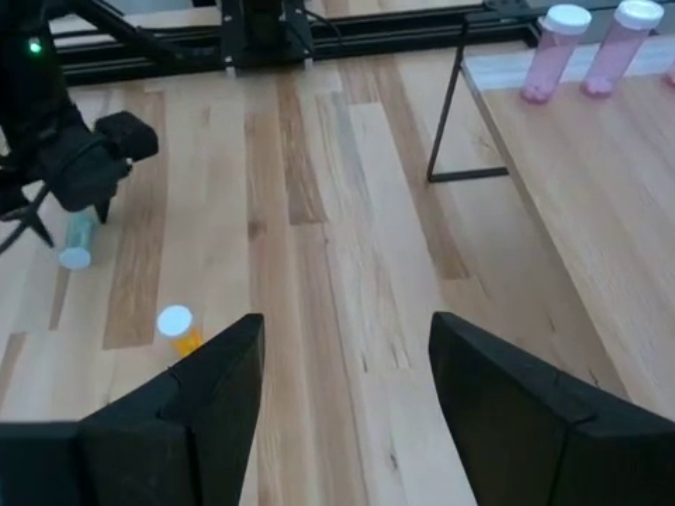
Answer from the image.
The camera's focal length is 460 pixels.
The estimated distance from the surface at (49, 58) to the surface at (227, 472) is 14.6 inches.
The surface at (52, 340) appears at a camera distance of 15.4 inches.
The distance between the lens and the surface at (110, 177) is 14.4 inches.
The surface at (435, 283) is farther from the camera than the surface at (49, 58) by 4.1 inches.
